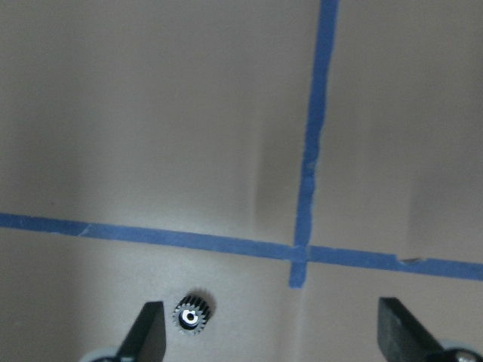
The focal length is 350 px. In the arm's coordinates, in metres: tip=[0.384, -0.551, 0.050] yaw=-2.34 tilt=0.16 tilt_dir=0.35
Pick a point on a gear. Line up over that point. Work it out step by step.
Gear: pixel (192, 311)
Where the gripper would land: (275, 271)
Gap right in the picture: about -0.053 m
Gap up in the picture: about -0.026 m
Picture right, in the arm's axes = (cos(yaw), sin(yaw)) = (cos(-2.34), sin(-2.34)) = (-0.696, -0.718)
Picture up, in the arm's axes = (-sin(yaw), cos(yaw)) = (0.718, -0.696)
Move = gap right * picture right + gap up * picture up = -0.053 * (-0.696, -0.718) + (-0.026) * (0.718, -0.696) = (0.018, 0.056) m
Target = tip + move = (0.384, -0.551) + (0.018, 0.056) = (0.402, -0.495) m
Length of the move = sqrt(0.018^2 + 0.056^2) = 0.059 m
Lined up before moving (within 0.02 m)? 0.059 >= 0.02, so no
